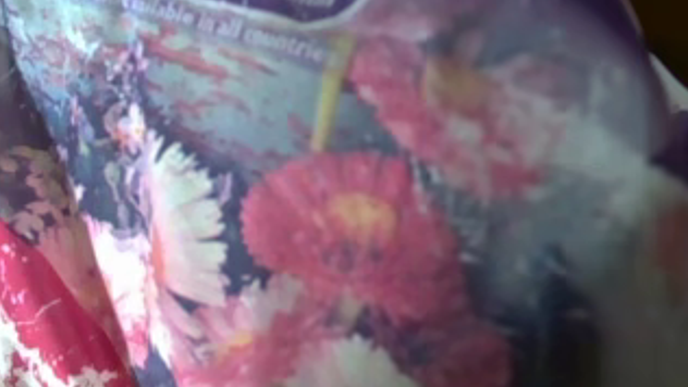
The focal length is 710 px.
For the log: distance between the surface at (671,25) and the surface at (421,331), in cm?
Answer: 7 cm
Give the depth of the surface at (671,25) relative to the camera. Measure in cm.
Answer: 11 cm
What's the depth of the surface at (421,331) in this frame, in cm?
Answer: 7 cm
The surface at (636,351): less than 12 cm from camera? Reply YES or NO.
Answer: YES
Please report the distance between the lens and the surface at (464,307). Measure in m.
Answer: 0.07 m
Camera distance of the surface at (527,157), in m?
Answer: 0.07 m
